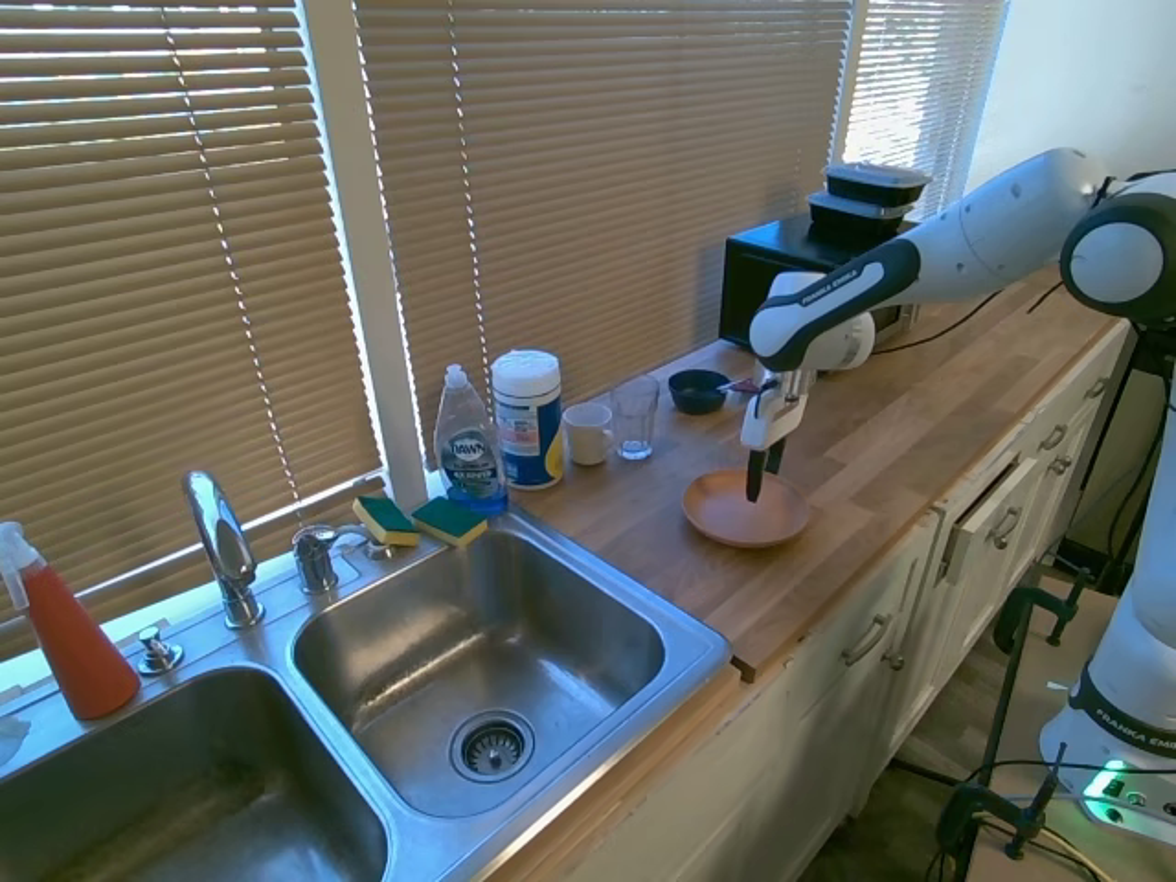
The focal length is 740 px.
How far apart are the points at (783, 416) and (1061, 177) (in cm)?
49.8
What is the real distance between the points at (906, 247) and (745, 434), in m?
0.35
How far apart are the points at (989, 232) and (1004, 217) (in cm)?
1.9
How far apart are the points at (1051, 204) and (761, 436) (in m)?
0.46
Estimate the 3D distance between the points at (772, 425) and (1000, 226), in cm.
41.8
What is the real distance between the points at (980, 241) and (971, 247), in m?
0.01
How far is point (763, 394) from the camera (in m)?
1.06
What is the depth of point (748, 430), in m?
1.07
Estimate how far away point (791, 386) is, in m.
1.09
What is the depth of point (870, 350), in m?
1.00
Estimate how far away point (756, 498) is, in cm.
114.0
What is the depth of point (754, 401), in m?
1.05
